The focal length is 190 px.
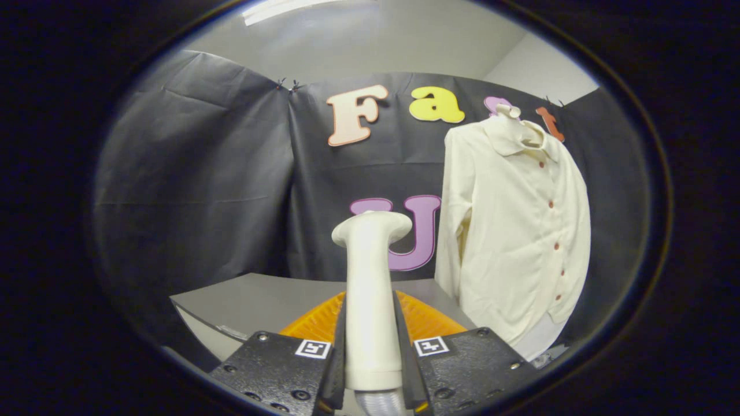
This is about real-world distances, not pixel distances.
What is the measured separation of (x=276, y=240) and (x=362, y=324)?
22.13 inches

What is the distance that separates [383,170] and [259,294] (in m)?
0.568

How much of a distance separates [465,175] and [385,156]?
15.84 inches

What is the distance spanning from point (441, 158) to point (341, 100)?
0.509 m

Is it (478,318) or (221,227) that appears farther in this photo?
(221,227)

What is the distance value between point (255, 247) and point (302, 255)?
17.9cm

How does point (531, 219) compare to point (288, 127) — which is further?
point (288, 127)

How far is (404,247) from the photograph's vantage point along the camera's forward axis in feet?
2.100

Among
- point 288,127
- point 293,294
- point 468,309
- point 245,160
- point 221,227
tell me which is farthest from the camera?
point 288,127

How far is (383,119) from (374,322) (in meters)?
0.750

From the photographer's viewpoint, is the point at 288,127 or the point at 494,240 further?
the point at 288,127

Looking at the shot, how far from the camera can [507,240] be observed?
0.266m

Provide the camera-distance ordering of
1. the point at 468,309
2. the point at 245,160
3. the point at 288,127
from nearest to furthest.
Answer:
the point at 468,309
the point at 245,160
the point at 288,127

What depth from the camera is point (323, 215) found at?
67.9cm

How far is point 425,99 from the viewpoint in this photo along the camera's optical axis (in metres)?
0.641

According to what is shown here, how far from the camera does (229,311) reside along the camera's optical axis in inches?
8.17

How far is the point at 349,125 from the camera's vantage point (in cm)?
66.1

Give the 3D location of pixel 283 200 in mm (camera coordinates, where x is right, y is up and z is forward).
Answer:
(-308, 58, 592)

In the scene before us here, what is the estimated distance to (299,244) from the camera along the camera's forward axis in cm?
61.7

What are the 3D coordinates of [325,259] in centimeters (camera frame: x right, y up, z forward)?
(-18.1, -18.7, 67.7)

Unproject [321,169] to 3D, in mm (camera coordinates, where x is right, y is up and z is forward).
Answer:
(-198, 200, 678)

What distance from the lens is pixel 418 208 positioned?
61.1cm

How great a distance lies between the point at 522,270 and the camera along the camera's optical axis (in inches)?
9.89
